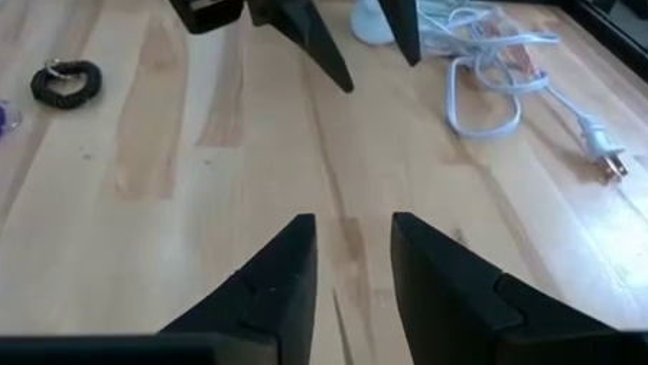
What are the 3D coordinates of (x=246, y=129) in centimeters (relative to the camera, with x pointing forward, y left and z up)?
(33.8, 5.6, 3.9)

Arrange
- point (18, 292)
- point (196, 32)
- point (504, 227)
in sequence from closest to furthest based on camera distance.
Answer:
point (18, 292) < point (196, 32) < point (504, 227)

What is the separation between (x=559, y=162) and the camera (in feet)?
1.18

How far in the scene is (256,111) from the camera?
1.159ft

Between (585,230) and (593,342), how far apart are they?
1.002 feet

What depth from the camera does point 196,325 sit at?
0.06m

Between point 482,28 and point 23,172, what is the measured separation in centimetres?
38.1

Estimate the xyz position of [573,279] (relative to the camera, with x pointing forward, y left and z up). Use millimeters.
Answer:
(282, -147, -57)

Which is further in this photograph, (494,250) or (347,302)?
(494,250)

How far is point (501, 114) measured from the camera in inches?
15.45

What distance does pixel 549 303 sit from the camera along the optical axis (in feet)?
0.22

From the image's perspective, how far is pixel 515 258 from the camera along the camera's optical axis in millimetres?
288

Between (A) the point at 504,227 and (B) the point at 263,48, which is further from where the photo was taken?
(B) the point at 263,48

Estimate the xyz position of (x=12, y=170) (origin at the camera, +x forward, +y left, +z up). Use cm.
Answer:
(27.8, 18.7, 0.7)

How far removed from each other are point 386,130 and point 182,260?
18.1 centimetres

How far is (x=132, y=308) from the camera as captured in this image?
0.23 meters

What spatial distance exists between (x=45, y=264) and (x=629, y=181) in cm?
39.2

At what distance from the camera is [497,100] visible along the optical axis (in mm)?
407

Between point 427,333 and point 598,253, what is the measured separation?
0.26 m

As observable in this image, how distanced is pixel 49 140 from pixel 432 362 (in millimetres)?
298

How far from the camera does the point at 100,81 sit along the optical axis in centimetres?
34.6

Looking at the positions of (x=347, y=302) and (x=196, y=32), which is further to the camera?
(x=196, y=32)

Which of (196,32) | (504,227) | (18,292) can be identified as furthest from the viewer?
(504,227)
